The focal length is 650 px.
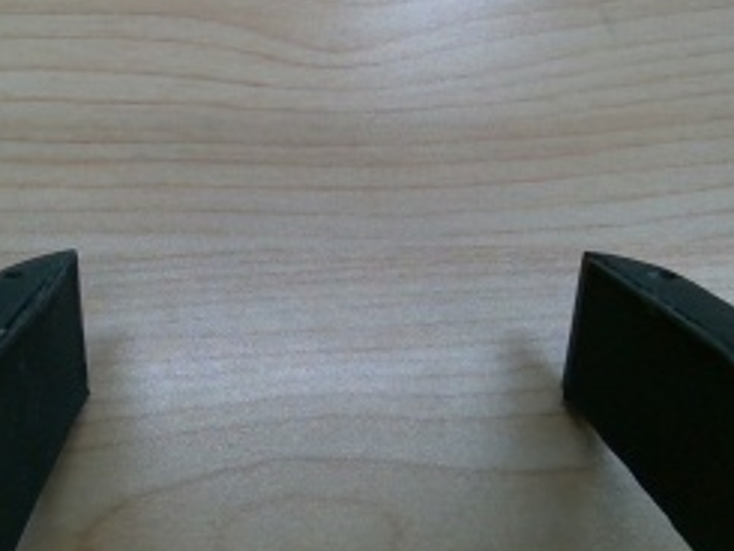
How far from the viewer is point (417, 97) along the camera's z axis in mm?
134

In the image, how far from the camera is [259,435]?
10.0 cm

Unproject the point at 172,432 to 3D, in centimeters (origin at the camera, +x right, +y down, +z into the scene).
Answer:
(-3.0, 2.4, 9.8)

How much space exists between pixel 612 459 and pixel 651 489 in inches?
0.97

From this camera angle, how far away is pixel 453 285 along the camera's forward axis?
0.380ft

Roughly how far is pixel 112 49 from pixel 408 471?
0.103m

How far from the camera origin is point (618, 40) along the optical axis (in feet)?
0.486

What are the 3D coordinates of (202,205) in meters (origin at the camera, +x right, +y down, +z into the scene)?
(-0.030, -0.013, 0.117)

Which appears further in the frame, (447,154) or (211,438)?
(447,154)

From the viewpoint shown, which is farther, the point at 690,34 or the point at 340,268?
the point at 690,34

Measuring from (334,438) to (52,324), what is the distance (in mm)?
46

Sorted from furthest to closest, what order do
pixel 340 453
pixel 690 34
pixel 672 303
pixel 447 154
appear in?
pixel 690 34, pixel 447 154, pixel 340 453, pixel 672 303

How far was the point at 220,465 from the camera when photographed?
9.7 centimetres

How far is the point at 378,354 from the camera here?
0.355 ft

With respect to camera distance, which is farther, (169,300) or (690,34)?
(690,34)

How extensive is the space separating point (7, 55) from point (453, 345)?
0.109 meters

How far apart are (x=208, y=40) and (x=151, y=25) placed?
14 mm

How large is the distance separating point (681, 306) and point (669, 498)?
2.2 cm

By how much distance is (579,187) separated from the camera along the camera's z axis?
0.129 meters

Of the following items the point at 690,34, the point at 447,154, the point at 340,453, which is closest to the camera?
the point at 340,453

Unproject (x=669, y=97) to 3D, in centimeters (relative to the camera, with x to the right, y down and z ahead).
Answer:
(6.1, -3.7, 14.2)

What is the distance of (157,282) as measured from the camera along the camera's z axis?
0.356ft

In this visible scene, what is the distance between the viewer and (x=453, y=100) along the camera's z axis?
13.5 cm
